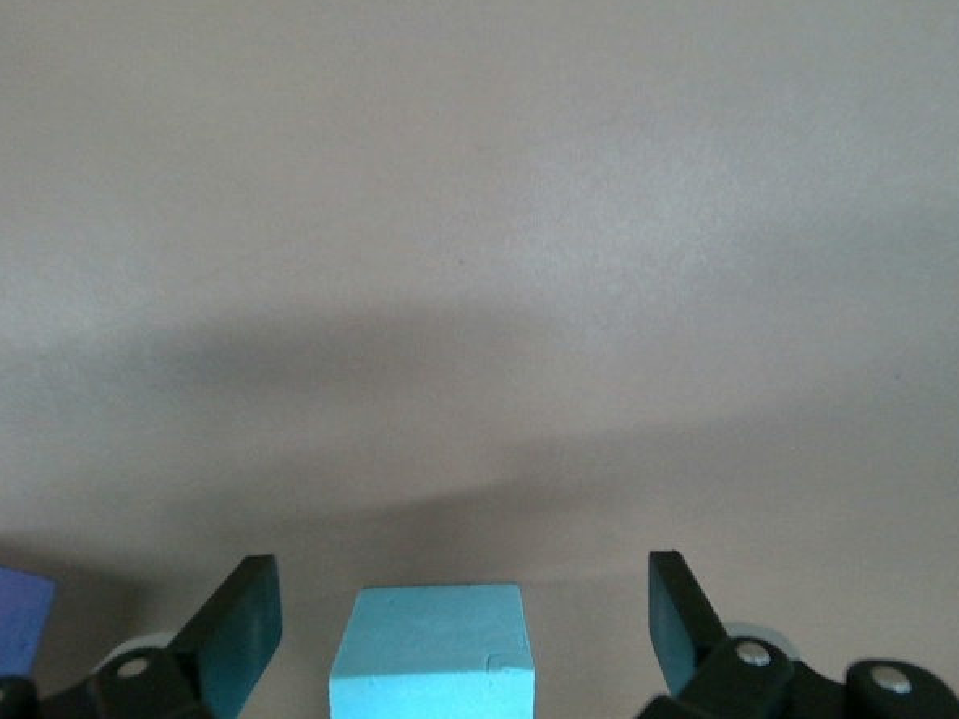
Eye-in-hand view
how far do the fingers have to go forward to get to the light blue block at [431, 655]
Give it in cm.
3.0

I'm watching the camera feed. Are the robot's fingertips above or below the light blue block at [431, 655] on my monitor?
above

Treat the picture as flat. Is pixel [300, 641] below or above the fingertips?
below

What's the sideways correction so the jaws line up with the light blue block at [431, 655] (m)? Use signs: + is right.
-0.013

